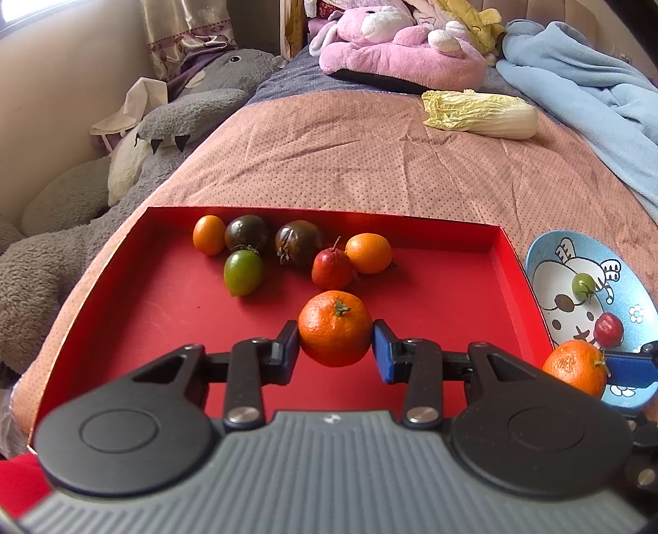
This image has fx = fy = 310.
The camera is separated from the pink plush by fifty centimetres.
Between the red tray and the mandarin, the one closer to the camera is the mandarin.
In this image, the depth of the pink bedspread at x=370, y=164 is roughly thirty-six centimetres.
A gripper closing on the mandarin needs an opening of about three centimetres.
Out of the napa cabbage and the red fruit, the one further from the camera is the napa cabbage.
